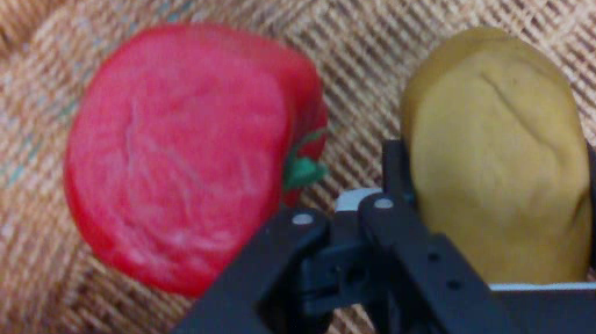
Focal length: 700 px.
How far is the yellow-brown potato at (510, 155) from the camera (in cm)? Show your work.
Real size ≈ 4.1 cm
Edge pixels: (410, 163), (587, 150)
Apparent size = √((587 - 410)² + (163 - 150)²) = 177 px
Depth = focal length · real size / apparent size = 700 · 4.1 / 177 = 16.2 cm
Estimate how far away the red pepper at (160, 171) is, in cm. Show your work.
Real size ≈ 7.6 cm
Edge pixels: (89, 243), (286, 46)
Apparent size = √((286 - 89)² + (243 - 46)²) = 279 px
Depth = focal length · real size / apparent size = 700 · 7.6 / 279 = 19.1 cm
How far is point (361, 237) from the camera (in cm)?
14.4
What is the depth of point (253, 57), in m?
0.20
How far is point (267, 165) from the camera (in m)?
0.18
